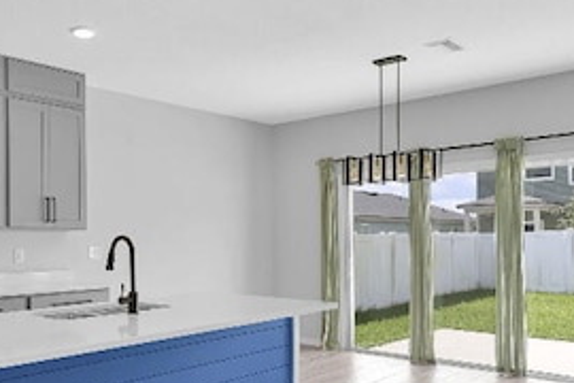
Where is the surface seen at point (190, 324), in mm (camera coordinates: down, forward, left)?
(598, 2748, 441)

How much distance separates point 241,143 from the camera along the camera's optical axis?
7.53 m

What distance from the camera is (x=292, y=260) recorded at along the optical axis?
7658 mm

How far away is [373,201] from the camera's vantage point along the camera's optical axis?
27.6ft

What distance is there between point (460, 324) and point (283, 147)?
2.93 meters

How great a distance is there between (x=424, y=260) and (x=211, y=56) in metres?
3.02

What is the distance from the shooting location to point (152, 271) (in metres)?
6.26

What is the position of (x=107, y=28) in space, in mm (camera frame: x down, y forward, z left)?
(-1095, 4199, 1231)

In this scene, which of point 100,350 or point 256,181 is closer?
point 100,350

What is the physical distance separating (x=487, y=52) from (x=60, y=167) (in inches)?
137

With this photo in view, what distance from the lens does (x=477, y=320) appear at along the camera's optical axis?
7.58 metres

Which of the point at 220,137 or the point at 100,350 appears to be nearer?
the point at 100,350

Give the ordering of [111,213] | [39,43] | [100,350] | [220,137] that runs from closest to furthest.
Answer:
1. [100,350]
2. [39,43]
3. [111,213]
4. [220,137]

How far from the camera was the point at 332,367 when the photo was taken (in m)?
6.18

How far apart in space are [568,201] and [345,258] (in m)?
2.25

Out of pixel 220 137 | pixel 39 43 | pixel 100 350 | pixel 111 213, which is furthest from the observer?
pixel 220 137

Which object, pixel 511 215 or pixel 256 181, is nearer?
pixel 511 215

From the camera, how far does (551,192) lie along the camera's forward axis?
6.30m

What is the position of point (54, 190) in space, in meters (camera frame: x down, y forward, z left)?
(-0.01, 5.01, 1.95)

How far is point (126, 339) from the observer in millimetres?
2361

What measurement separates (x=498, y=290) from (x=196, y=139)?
3362mm

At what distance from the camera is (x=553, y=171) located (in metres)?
6.25

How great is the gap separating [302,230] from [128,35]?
12.6ft
